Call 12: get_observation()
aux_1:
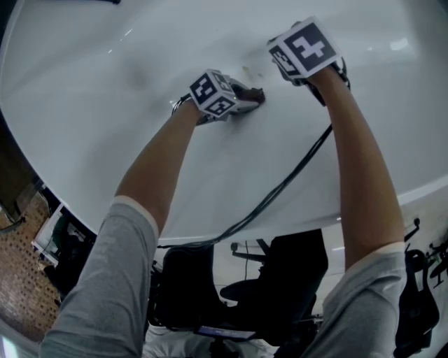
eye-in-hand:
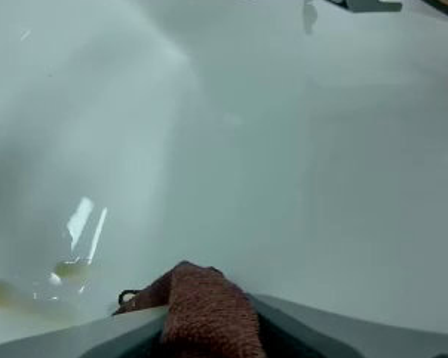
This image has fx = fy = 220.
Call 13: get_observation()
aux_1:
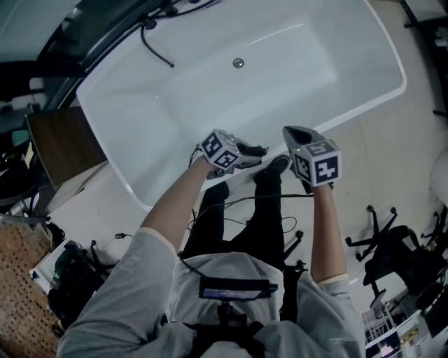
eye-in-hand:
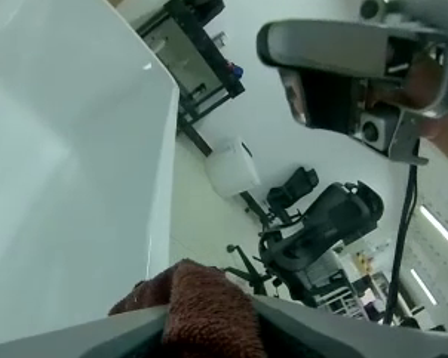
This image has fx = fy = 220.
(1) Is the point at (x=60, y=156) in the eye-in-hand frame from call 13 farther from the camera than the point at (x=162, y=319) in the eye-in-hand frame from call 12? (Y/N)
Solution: Y
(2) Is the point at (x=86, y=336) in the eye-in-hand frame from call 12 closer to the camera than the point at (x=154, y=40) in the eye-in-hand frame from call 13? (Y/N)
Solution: Y
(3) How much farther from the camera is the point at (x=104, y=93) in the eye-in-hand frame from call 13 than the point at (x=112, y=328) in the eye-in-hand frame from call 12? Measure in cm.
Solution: 52.4 cm
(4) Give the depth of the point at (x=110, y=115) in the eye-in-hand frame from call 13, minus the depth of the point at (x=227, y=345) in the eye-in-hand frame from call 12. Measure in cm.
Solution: 52.4 cm
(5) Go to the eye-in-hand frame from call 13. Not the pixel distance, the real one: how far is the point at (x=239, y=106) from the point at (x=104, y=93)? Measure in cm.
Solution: 158.3 cm
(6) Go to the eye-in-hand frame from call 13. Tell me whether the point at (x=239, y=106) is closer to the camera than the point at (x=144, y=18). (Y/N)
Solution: N
